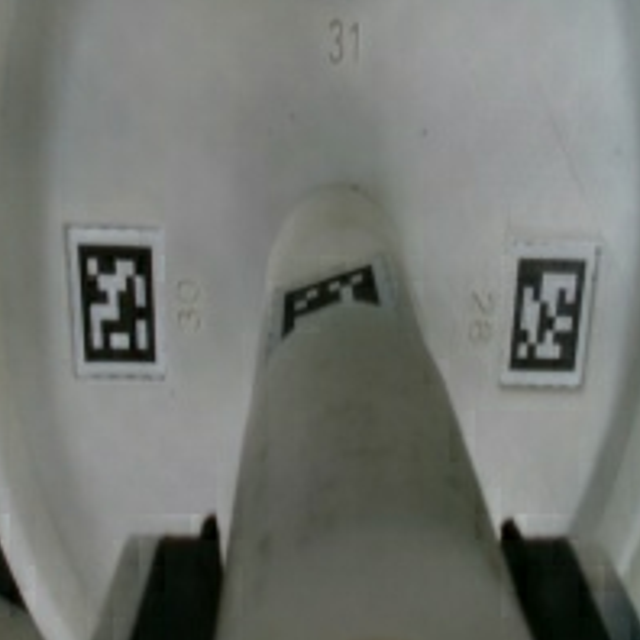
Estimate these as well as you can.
### Does point (195, 431) appear closer to the camera than point (311, 240) in this picture? (yes/no)
no

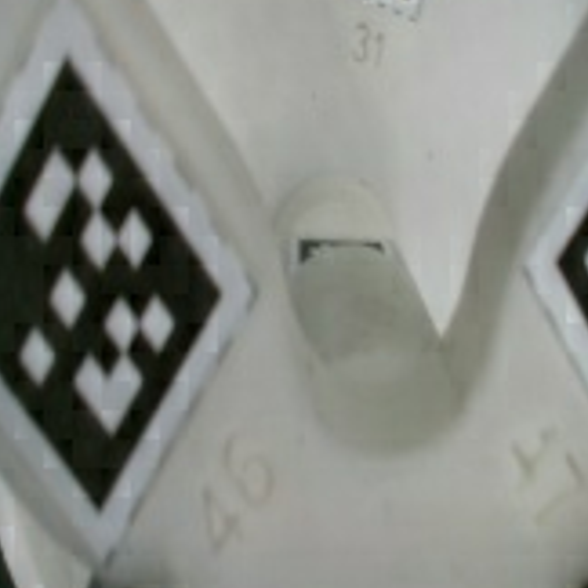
### Does point (390, 168) appear closer to the camera than point (226, 422) in this picture? (yes/no)
no

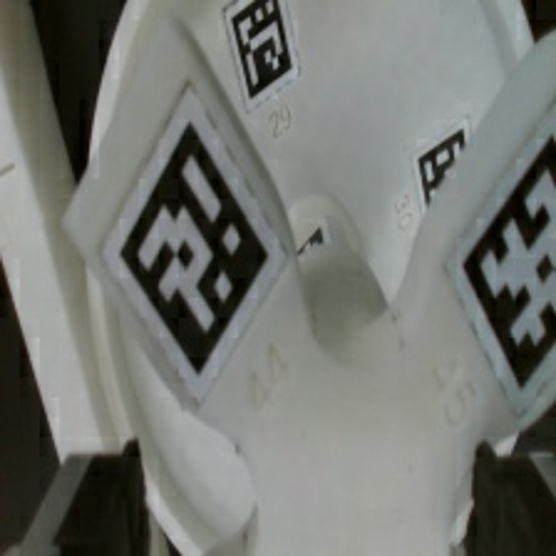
### Does point (537, 271) appear closer to the camera than point (381, 127) in this picture? (yes/no)
yes

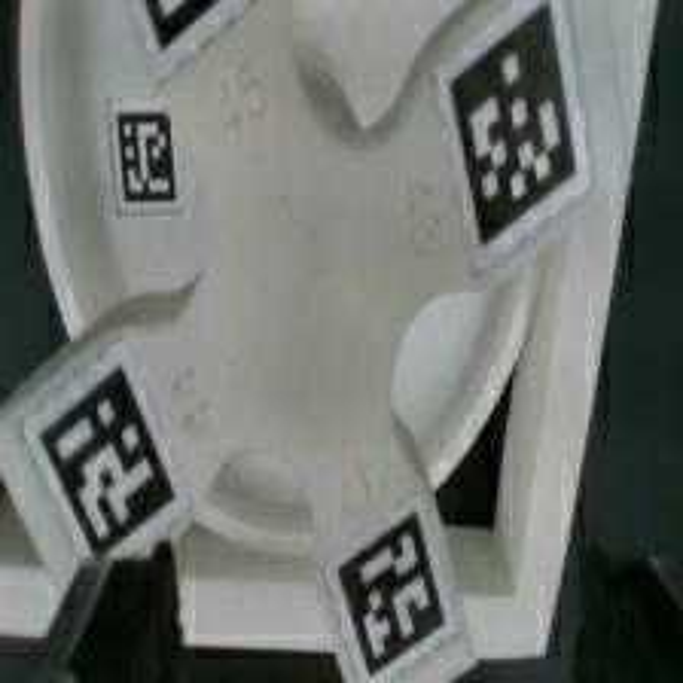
### Does point (562, 449) appear closer to the camera than point (660, 583) in this picture? (yes/no)
no

